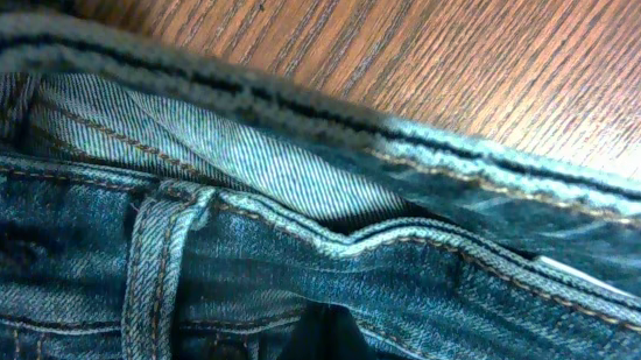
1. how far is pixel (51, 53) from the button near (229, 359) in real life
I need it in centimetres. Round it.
9 centimetres.
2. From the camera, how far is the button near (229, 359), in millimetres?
101 millimetres.
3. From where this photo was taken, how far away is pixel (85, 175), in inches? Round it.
4 inches.
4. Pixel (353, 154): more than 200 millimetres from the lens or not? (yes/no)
No.
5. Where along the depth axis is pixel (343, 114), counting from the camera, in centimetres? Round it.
9 centimetres.
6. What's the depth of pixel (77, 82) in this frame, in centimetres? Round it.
9 centimetres.
